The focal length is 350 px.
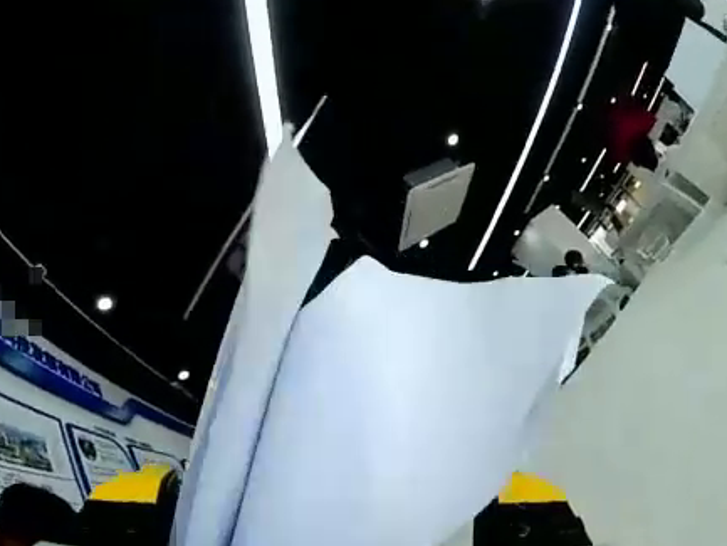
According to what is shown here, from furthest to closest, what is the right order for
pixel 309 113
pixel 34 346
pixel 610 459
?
pixel 309 113, pixel 34 346, pixel 610 459

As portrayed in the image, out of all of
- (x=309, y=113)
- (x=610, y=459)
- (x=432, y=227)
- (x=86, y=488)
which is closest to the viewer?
(x=610, y=459)

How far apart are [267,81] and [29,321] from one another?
214.2 centimetres

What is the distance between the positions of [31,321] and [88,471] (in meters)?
1.09

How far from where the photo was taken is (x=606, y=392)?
35.6cm

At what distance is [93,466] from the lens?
1.42 m

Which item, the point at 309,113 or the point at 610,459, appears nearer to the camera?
the point at 610,459

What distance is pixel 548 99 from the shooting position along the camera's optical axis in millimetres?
3604

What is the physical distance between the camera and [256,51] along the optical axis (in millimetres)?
1465

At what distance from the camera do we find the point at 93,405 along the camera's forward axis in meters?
1.86

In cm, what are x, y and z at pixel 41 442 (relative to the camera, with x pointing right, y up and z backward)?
(-161.9, -80.9, -106.1)

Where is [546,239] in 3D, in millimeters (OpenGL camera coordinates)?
(3601, 743, -6287)

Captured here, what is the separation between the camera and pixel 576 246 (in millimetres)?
5989

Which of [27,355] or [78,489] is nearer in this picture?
[78,489]

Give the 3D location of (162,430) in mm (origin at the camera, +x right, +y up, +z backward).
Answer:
(-2046, -1582, -2918)

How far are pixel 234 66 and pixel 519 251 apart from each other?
649.2 cm

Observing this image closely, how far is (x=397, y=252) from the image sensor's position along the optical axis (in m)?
4.29

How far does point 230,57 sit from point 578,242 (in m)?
6.56

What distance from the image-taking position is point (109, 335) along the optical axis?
8.549ft

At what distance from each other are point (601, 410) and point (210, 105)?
245.7cm

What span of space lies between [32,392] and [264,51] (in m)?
2.23

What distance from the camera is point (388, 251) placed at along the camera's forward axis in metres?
4.29
